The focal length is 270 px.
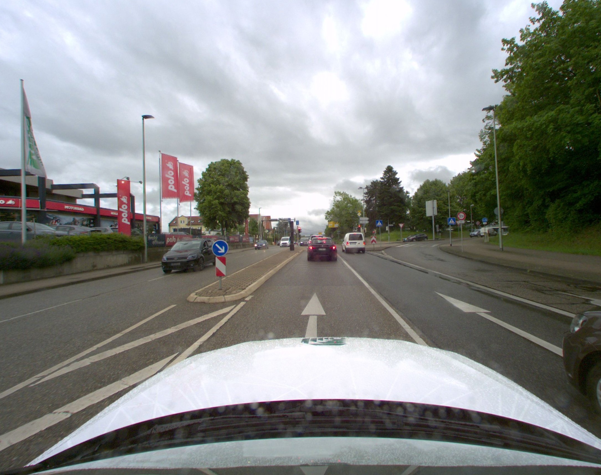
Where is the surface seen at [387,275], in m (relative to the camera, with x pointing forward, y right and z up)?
(9.95, 3.30, -1.41)

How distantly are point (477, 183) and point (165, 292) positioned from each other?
39.2 m

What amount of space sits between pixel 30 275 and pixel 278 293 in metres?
11.9

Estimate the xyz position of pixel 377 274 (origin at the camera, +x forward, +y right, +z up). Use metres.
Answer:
(10.12, 2.98, -1.41)

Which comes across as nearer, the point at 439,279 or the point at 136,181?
the point at 439,279

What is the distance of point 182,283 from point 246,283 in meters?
2.83

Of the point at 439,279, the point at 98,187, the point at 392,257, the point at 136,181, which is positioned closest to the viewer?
the point at 439,279

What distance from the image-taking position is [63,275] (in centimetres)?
1377

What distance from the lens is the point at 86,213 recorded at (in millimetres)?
36019

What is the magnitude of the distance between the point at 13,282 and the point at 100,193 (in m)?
39.7

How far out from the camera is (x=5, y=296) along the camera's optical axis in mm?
9209

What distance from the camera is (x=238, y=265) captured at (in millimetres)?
15298

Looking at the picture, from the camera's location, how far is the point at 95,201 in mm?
37556

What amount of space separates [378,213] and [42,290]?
73.0 metres

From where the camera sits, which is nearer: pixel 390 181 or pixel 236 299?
pixel 236 299

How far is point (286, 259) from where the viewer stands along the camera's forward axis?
16.7 m

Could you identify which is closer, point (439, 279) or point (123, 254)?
point (439, 279)

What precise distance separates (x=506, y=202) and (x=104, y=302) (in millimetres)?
37914

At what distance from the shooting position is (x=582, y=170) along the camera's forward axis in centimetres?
1570

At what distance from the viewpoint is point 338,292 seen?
7191mm

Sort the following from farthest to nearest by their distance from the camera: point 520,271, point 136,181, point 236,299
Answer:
point 136,181
point 520,271
point 236,299

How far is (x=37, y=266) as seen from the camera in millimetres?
12559

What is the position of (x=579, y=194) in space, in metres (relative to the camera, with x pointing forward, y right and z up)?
(15.92, 17.91, 2.68)
